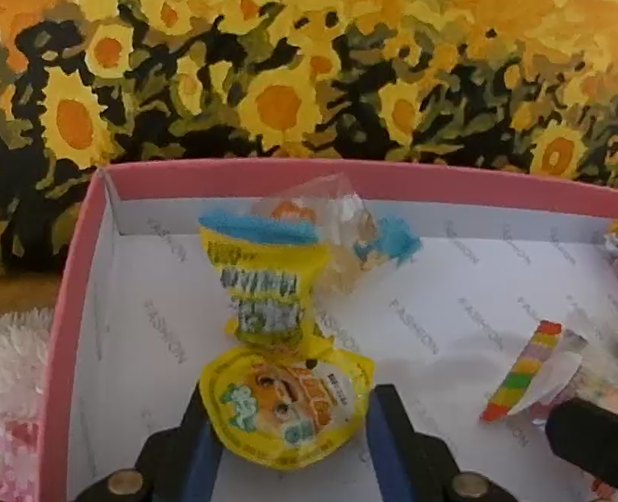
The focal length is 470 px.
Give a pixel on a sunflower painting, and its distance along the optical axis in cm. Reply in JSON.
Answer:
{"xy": [280, 7], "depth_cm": 11.4}

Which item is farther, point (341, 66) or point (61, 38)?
point (341, 66)

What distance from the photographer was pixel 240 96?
12.9 cm

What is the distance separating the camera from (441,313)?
151 millimetres

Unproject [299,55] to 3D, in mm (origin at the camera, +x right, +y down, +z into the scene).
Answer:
(-2, -55, 124)

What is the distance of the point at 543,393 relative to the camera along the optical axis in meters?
0.122

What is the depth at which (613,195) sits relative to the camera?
166 millimetres

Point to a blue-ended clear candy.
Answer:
[350, 234]

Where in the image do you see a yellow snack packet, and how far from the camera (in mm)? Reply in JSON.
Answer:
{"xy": [262, 288], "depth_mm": 114}

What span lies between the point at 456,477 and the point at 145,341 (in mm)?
92

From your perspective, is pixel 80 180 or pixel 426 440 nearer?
pixel 426 440

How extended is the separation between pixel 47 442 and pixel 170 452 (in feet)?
0.096

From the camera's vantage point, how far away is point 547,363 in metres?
0.126

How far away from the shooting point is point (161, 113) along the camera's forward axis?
0.420ft

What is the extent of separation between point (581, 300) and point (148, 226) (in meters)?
0.167

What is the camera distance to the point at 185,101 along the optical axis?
0.416ft

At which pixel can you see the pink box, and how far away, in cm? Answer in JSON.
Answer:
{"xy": [60, 350], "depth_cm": 9.7}

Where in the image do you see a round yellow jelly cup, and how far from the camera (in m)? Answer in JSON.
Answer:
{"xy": [284, 408], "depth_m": 0.106}

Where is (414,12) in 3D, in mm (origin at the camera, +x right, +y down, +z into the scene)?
(31, -69, 120)

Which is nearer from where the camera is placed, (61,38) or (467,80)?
(61,38)

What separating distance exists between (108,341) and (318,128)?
90 mm

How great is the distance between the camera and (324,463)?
0.118 m
